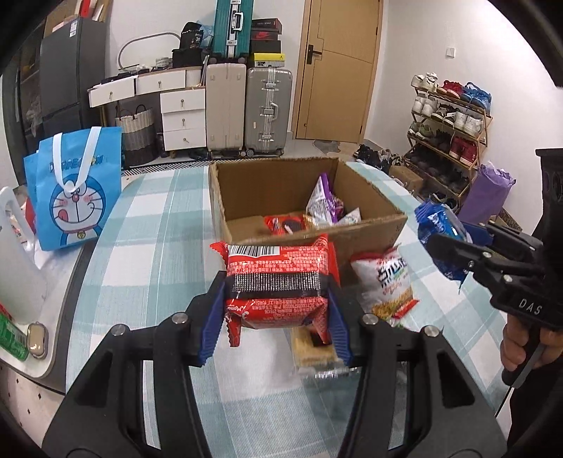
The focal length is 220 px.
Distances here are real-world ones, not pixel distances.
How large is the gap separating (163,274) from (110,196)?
0.33m

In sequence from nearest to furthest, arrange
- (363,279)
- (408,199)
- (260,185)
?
1. (363,279)
2. (260,185)
3. (408,199)

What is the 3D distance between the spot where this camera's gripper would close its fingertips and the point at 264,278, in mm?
27

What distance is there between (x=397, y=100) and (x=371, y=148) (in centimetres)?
82.3

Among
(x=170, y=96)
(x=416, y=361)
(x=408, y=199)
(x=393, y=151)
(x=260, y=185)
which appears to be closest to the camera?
(x=416, y=361)

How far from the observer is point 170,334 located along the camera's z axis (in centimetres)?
6.3

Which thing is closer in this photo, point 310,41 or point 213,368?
point 213,368

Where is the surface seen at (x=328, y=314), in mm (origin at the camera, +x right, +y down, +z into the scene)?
(26, 45, 95)

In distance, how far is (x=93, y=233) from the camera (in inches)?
16.80

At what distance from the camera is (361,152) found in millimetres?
2297

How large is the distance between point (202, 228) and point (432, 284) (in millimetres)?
444

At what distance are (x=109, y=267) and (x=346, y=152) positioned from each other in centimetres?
270.4

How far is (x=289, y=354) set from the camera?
0.22 metres

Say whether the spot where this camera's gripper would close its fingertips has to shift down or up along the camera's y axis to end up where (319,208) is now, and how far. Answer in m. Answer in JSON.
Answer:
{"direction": "up", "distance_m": 0.055}

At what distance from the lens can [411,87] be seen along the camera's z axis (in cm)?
192.9

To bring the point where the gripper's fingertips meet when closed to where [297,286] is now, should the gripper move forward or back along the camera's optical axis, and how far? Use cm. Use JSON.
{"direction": "back", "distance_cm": 2.8}

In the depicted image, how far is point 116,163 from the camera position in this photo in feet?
1.44

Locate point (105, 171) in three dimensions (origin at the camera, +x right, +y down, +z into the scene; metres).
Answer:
(-0.432, -0.127, 0.417)

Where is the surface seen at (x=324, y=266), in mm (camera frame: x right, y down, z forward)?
(26, 24, 111)

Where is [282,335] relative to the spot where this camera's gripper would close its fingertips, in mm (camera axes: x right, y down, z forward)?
(10, 106, 111)

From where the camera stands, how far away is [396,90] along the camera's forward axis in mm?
2198

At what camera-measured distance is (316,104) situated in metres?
2.60

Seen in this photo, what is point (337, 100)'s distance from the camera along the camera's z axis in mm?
2621

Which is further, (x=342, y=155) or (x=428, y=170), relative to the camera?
(x=342, y=155)

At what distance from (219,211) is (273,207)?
179 mm

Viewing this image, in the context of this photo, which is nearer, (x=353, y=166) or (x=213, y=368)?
(x=213, y=368)

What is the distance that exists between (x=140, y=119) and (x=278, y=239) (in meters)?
2.10
